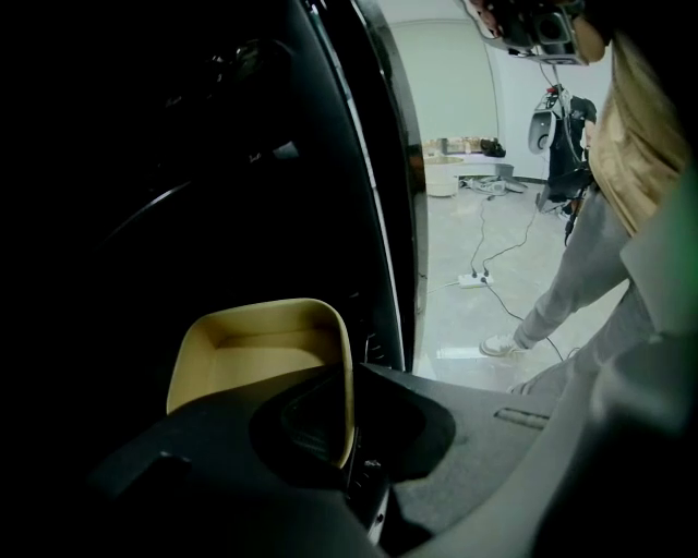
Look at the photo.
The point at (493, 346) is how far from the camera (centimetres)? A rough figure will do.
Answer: 60 centimetres
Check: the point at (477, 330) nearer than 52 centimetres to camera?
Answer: no
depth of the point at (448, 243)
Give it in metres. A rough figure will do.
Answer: 1.21 metres
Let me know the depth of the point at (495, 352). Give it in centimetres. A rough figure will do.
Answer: 58 centimetres
